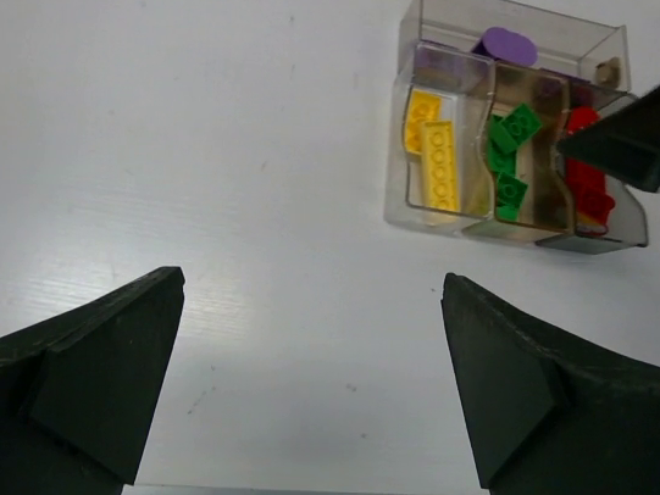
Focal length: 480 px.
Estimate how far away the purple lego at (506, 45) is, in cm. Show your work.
Real size: about 6.3 cm
Endpoints: (480, 38), (537, 54)
Size in pixels = sqrt((537 - 480)^2 + (54 - 38)^2) = 59 px
Depth = focal length * real size / size in pixels = 480 * 6.3 / 59 = 51.3 cm
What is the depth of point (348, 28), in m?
0.493
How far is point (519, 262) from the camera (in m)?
0.475
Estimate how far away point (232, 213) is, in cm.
42.2
